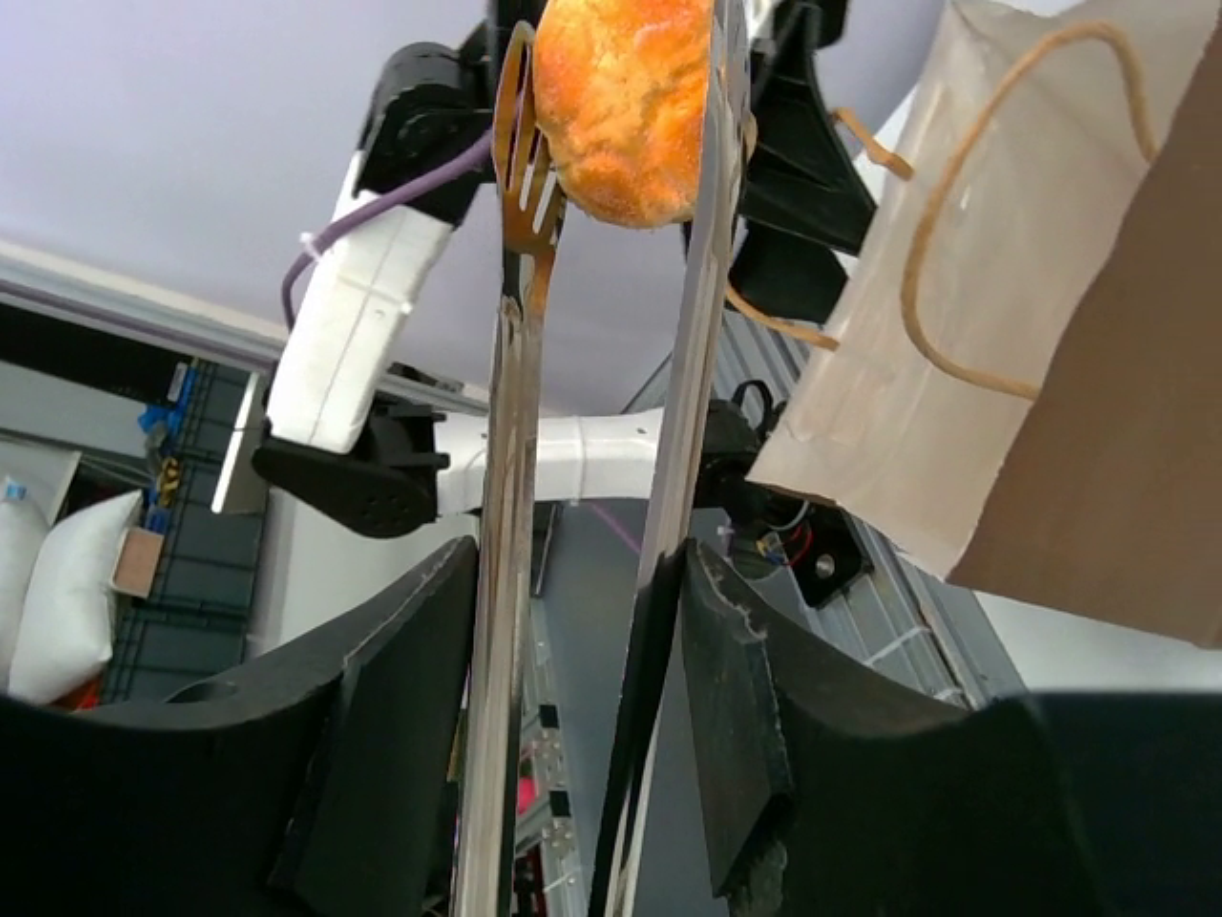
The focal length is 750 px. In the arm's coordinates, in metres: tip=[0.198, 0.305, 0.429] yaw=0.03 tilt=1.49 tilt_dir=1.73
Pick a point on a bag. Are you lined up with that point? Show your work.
Bag: pixel (1033, 449)
Going straight down, the gripper lands at: (579, 553)
Error right in the image ≈ 0.023 m
Error up in the image ≈ 0.069 m
Image right, in the arm's axes = (cos(yaw), sin(yaw)) = (cos(0.03), sin(0.03)) = (1.000, 0.030)
Image up, in the arm's axes = (-sin(yaw), cos(yaw)) = (-0.030, 1.000)
Move = error right × image right + error up × image up = 0.023 × (1.000, 0.030) + 0.069 × (-0.030, 1.000) = (0.021, 0.070) m
New position = tip + move = (0.198, 0.305) + (0.021, 0.070) = (0.219, 0.375) m
Distance to move = √(0.021² + 0.070²) = 0.073 m
Lined up (within 0.02 m)? 0.073 ≥ 0.02, so no
